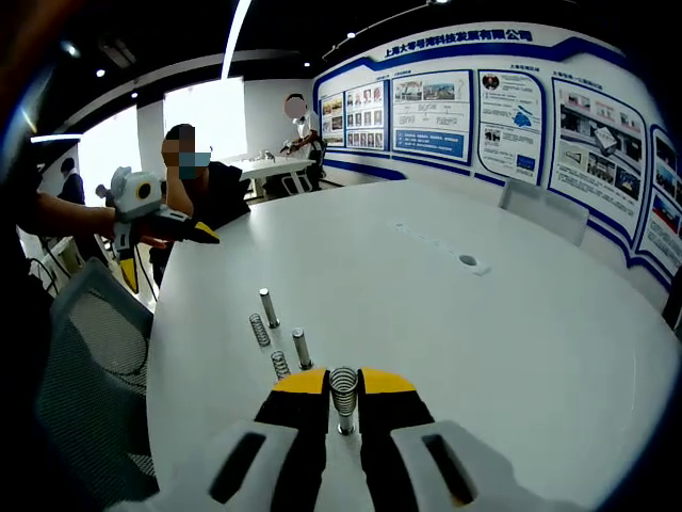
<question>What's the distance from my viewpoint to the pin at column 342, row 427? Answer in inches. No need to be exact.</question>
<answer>6 in or so.</answer>
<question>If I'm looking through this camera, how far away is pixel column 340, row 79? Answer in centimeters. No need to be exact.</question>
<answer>Somewhere near 294 cm.</answer>
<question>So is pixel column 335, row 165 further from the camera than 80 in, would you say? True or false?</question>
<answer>True.</answer>
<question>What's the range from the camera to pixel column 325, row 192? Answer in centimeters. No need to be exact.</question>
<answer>Roughly 89 cm.</answer>
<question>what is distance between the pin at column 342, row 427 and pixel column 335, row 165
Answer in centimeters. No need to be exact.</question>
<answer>It comes to 436 cm.</answer>
